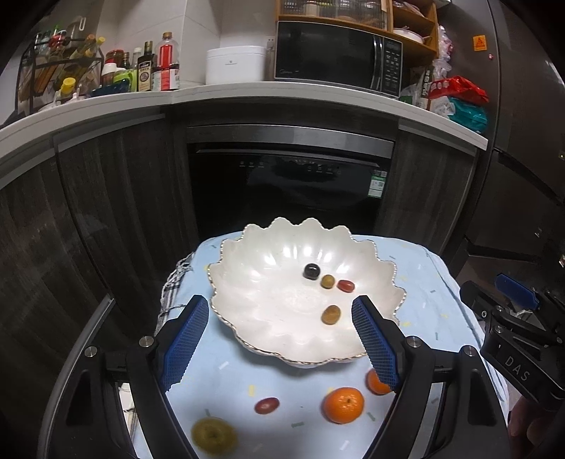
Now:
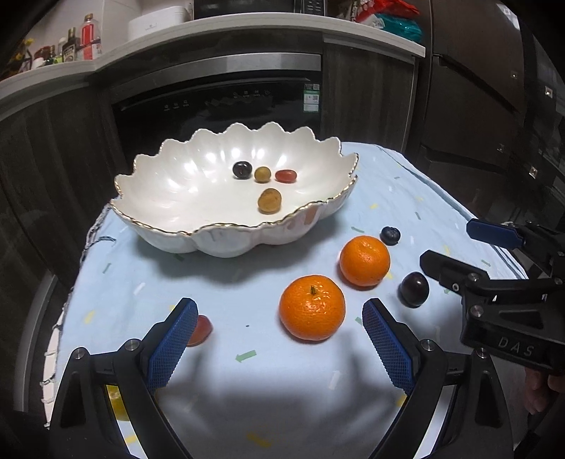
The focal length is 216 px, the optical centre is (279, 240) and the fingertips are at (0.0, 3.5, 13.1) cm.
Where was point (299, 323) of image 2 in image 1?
[335, 415]
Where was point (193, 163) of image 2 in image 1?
[271, 255]
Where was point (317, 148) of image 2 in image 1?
[376, 265]
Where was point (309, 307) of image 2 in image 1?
[343, 408]
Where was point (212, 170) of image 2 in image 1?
[286, 265]
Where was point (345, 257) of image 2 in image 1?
[373, 376]
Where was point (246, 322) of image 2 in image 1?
[301, 404]
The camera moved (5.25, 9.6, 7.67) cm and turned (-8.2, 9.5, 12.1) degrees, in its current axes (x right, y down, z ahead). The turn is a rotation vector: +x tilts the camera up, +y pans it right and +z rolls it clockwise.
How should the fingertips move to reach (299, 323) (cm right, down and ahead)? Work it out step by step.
In image 1: (335, 415)
Lens distortion: too large to triangulate
Estimated depth ≈ 12.6 cm
Right of the camera ≈ 1.3 cm
Down from the camera ≈ 5.1 cm
From the fingertips = (right, down, depth) - fingertips = (1.3, 5.1, 12.6) - (0.0, 3.5, 13.1) = (1.3, 1.6, -0.5) cm
If I closed now, would that point be between the fingertips? maybe
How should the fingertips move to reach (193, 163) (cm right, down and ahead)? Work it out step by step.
In image 1: (271, 255)
Lens distortion: too large to triangulate
Estimated depth ≈ 30.2 cm
Right of the camera ≈ -13.4 cm
Down from the camera ≈ -12.0 cm
From the fingertips = (right, down, depth) - fingertips = (-13.4, -12.0, 30.2) - (0.0, 3.5, 13.1) = (-13.4, -15.5, 17.1) cm
If I closed now, would that point be between the fingertips? no
